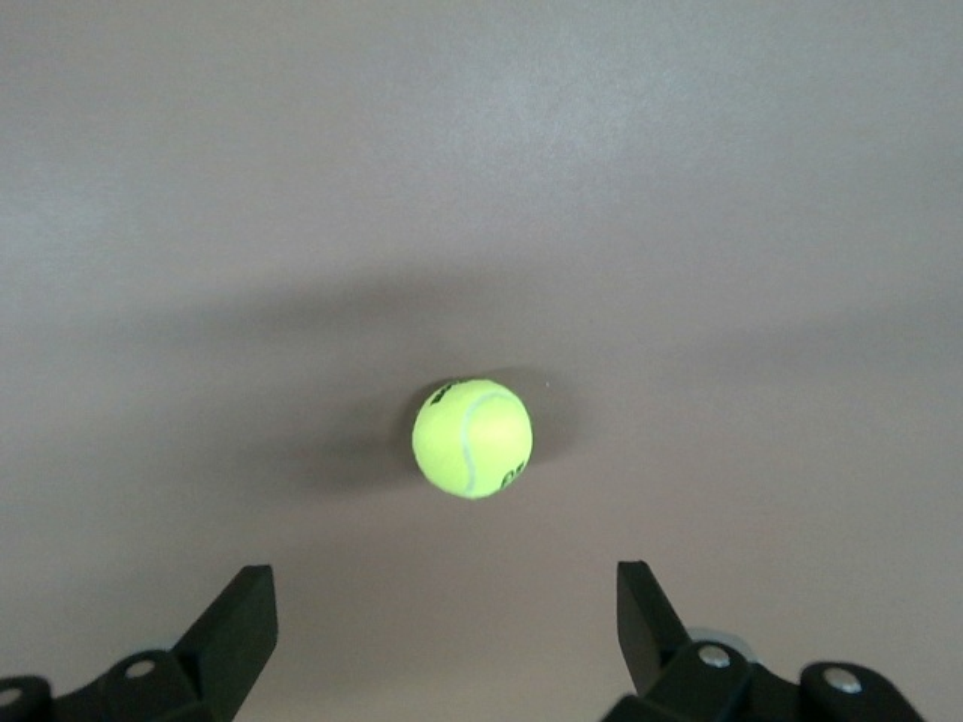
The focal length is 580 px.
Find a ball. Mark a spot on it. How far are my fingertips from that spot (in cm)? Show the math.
Where the fingertips would meet: pixel (446, 575), depth ≈ 16.4 cm
Ball: pixel (474, 439), depth ≈ 32.5 cm
Forward = object depth − fingertip depth = 32.5 − 16.4 = 16.1 cm
Right of the fingertips ≈ 0.5 cm
Down from the fingertips ≈ -1.7 cm
Distance = √(forward² + right² + down²) = √(16.1² + 0.5² + (-1.7)²) = 16.2 cm
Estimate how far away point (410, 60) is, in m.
0.31
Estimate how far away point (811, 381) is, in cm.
36.6
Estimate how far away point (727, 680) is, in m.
0.10
